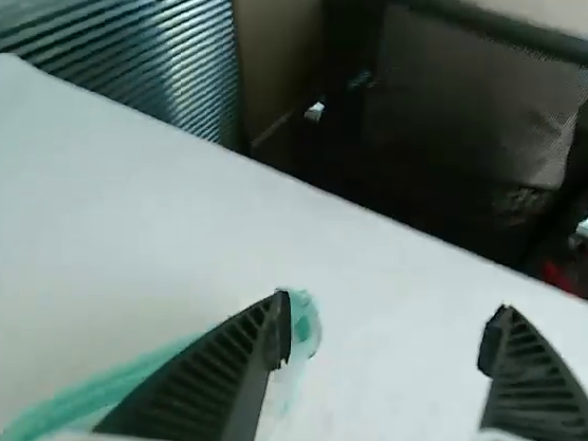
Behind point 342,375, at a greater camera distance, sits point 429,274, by 8.9 cm.
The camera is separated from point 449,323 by 46.6 cm.
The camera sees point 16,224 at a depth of 46.4 cm.
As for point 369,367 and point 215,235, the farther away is point 215,235.
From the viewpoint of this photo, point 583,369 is 45.2 cm away.
